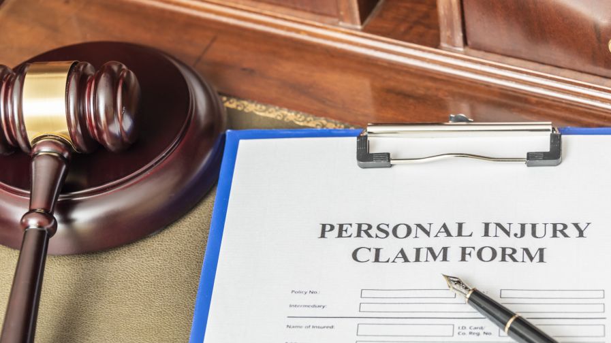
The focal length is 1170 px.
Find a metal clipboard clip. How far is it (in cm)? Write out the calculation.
Position in the image: (456, 129)
Opposite edges: (358, 142), (560, 141)
Size in pixels = sqrt((560 - 358)**2 + (142 - 141)**2) = 202 px
Actual size ~ 9.6 cm
Distance = focal length * actual size / size in pixels = 1170 * 9.6 / 202 = 55.6 cm
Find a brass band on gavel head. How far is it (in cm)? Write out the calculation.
Position in the image: (46, 101)
Opposite edges: (45, 137), (46, 62)
Size in pixels = sqrt((46 - 45)**2 + (137 - 62)**2) = 75 px
Actual size ~ 3.6 cm
Distance = focal length * actual size / size in pixels = 1170 * 3.6 / 75 = 56.2 cm
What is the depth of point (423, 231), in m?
0.537
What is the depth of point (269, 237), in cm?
54.5
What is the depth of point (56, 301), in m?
0.572
